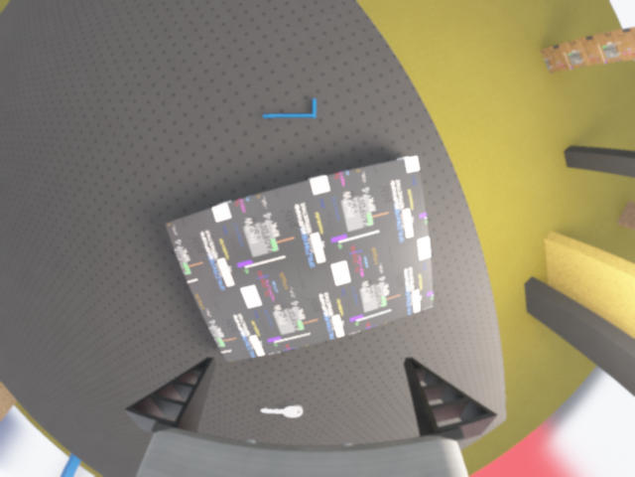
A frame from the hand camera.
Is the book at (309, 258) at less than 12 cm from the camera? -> No.
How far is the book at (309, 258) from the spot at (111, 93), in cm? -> 23.2
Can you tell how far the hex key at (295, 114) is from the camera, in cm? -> 18.1
